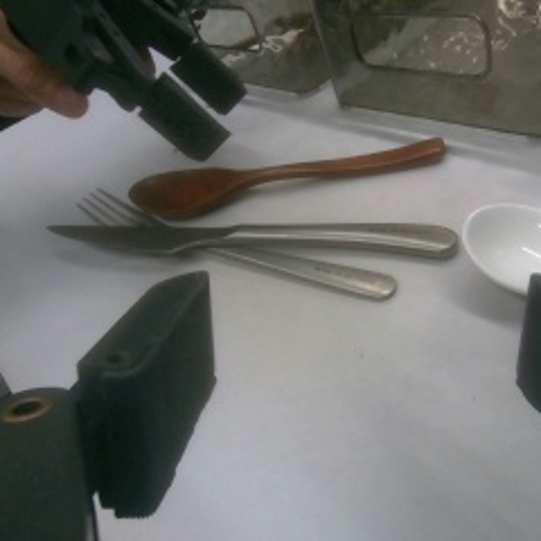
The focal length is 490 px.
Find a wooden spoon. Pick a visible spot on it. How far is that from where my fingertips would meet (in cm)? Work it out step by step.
Where the fingertips would meet: pixel (360, 299), depth ≈ 11.2 cm
Wooden spoon: pixel (273, 174), depth ≈ 27.9 cm
Ahead = object depth - fingertip depth = 27.9 - 11.2 = 16.7 cm
Right of the fingertips ≈ -3.6 cm
Down from the fingertips ≈ -6.1 cm
Straight-line distance = sqrt(ahead^2 + right^2 + down^2) = sqrt(16.7^2 + (-3.6)^2 + (-6.1)^2) = 18.1 cm
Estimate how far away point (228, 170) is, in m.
0.285
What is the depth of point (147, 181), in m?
0.286
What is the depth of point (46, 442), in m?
0.057
